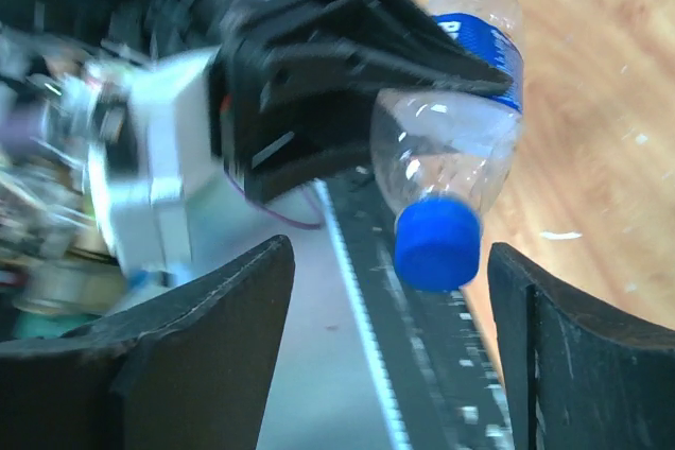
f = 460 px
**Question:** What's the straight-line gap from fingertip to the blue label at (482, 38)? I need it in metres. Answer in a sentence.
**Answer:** Right now, the blue label at (482, 38) is 0.146 m from the gripper tips.

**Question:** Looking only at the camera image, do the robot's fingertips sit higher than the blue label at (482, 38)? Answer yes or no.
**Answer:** No.

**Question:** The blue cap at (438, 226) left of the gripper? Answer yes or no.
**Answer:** No

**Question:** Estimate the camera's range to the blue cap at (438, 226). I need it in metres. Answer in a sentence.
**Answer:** The camera sees the blue cap at (438, 226) at a depth of 0.150 m.

